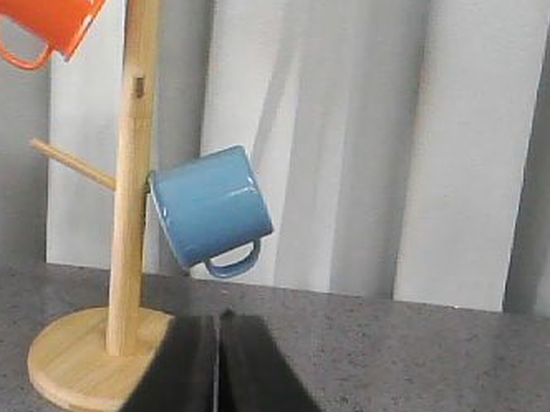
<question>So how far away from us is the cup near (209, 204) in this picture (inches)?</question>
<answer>~20.8 in.</answer>
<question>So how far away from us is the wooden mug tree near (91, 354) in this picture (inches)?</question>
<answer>~23.1 in.</answer>
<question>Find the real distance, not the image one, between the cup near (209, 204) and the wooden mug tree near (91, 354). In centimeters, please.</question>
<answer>~15.0 cm.</answer>
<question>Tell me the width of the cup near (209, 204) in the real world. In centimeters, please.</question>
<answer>~6.9 cm.</answer>
